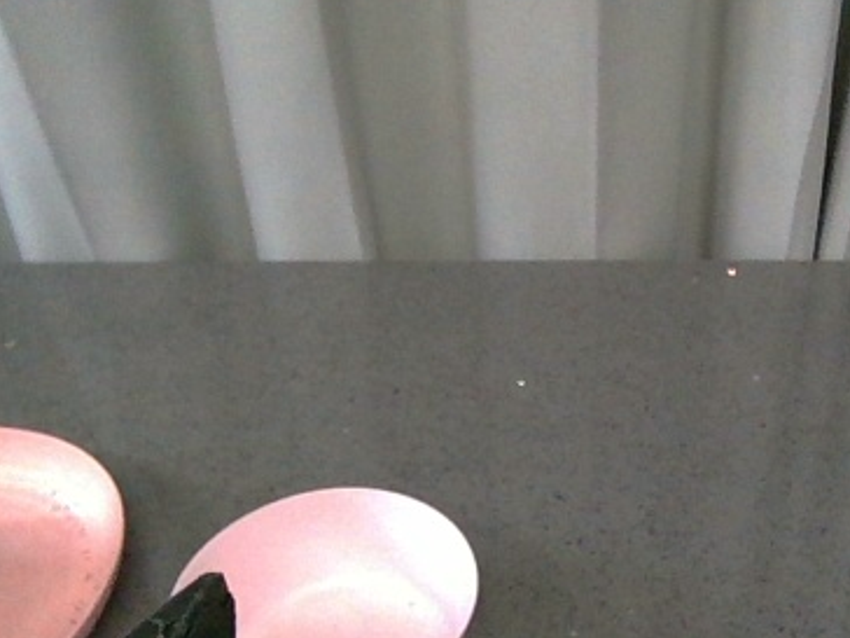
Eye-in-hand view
[request] Under 500 mm from my fingertips to the bowl at (351,580)?
[reply] Yes.
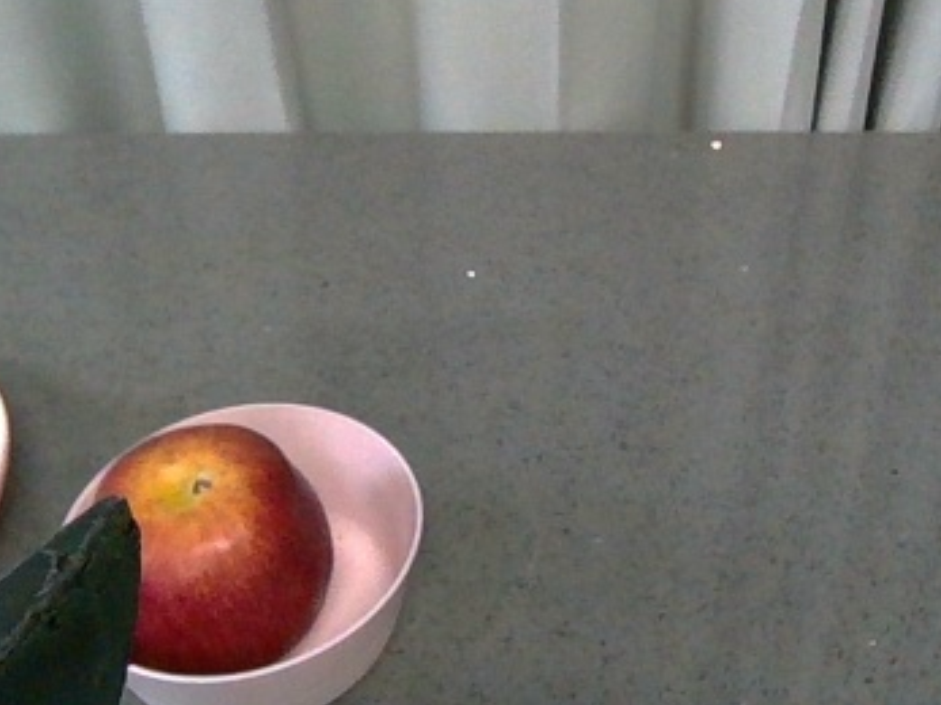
[request] Under 200 mm from my fingertips to the bowl at (367,489)?
[reply] No.
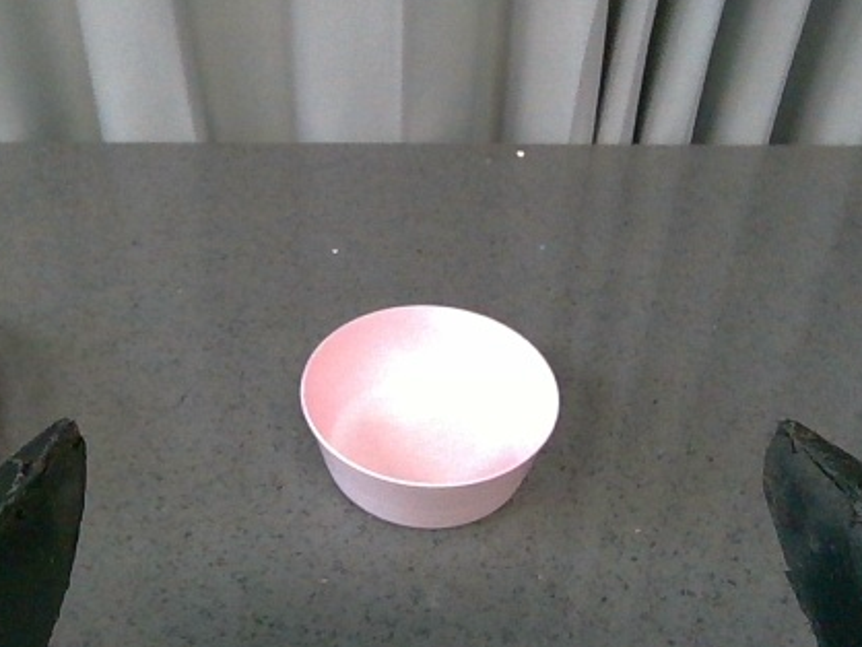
[request] Under 200 mm from my fingertips to the bowl at (427,398)?
[reply] No.
